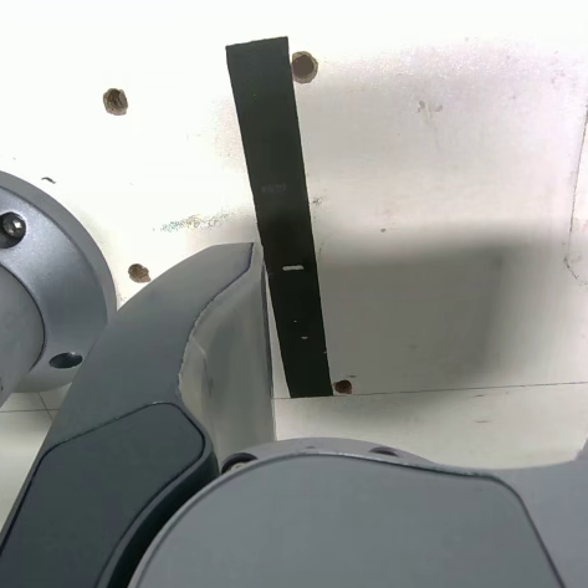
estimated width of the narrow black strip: 2cm
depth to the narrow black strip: 18cm
